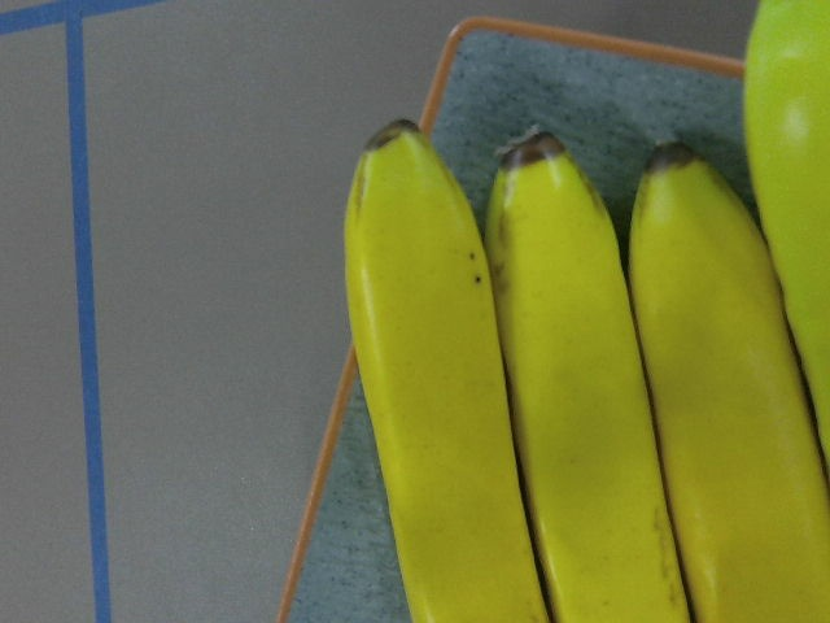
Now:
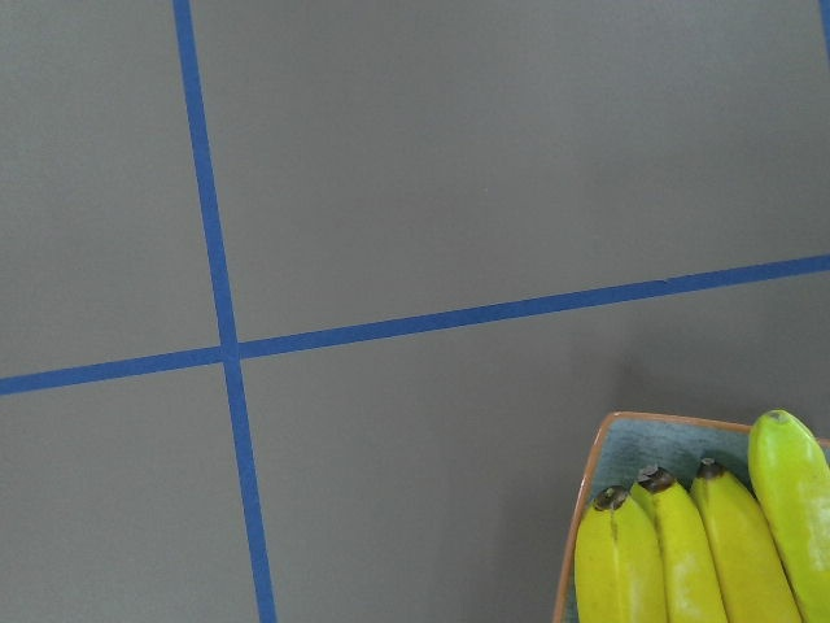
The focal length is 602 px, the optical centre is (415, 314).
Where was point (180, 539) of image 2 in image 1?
[17, 243]
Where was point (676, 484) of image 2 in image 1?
[561, 158]
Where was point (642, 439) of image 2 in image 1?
[535, 88]
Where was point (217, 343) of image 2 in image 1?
out of view
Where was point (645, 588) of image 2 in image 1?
[421, 325]
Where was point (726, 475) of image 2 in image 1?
[693, 166]
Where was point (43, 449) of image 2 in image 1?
out of view
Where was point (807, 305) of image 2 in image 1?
out of view
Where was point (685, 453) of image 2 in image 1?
[633, 134]
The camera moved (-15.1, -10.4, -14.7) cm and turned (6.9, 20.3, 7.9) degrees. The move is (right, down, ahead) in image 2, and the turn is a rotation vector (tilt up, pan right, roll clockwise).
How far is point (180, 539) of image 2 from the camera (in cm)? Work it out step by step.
In image 1: (17, 243)
Lens distortion: small
Corrected for the turn = (17, 243) rotated by (-6.9, -20.3, -7.9) degrees = (-409, 399)
Shift in x = -409 - 180 = -589 px
Pixels from centre = -409 - 415 = -824 px
Depth = (focal length · move right - pixels from centre · move ahead) / shift = (602 · (-15.1) - (-824) · (-14.7)) / (-589) = (-9090.2 - 12112.8) / (-589) = -21203 / (-589) = 36.0 cm
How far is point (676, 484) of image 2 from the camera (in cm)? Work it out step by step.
In image 1: (561, 158)
Lens distortion: small
Corrected for the turn = (561, 158) rotated by (-6.9, -20.3, -7.9) degrees = (327, 232)
Shift in x = 327 - 676 = -349 px
Pixels from centre = 327 - 415 = -88 px
Depth = (focal length · move right - pixels from centre · move ahead) / shift = (602 · (-15.1) - (-88) · (-14.7)) / (-349) = (-9090.2 - 1293.6) / (-349) = -10383.8 / (-349) = 29.8 cm
